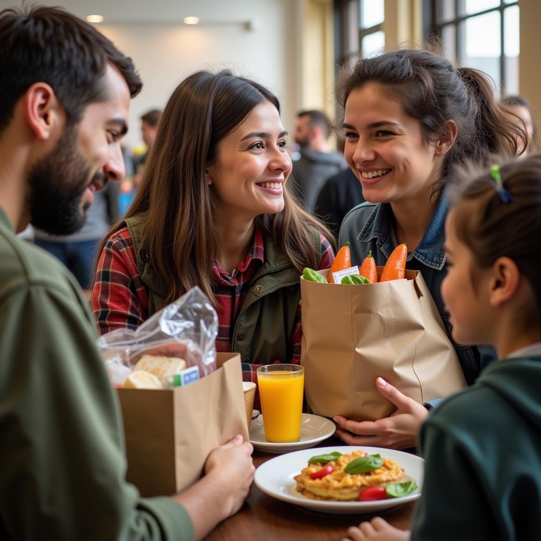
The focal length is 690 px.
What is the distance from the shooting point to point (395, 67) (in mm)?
1725

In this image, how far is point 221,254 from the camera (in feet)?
6.18

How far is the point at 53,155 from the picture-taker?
39.6 inches

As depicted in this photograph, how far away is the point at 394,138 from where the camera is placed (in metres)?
1.71

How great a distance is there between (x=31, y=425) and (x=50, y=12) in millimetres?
645

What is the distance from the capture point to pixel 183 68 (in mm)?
9812

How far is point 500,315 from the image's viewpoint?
94 centimetres

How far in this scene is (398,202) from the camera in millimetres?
1771

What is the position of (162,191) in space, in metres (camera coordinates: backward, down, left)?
(-1.85, -0.21, 0.29)

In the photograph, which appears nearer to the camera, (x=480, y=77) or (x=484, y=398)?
(x=484, y=398)

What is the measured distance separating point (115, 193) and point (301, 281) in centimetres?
397

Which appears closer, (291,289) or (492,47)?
(291,289)

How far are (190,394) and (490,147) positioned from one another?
120 cm

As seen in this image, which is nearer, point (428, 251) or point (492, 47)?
point (428, 251)

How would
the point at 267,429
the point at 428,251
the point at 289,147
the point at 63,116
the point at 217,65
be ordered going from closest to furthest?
the point at 63,116, the point at 267,429, the point at 428,251, the point at 217,65, the point at 289,147

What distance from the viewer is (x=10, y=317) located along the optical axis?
31.7 inches

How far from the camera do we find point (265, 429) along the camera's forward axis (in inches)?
53.8

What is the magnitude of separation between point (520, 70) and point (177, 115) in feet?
8.85

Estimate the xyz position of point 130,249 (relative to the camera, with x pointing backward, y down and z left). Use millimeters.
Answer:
(-1739, -54, 353)

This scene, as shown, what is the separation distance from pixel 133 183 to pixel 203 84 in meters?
4.04

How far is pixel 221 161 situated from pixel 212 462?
0.98 m

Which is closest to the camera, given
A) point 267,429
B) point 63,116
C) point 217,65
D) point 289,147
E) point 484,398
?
point 484,398

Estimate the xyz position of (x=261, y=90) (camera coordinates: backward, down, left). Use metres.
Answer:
(-1.90, -0.50, 0.03)
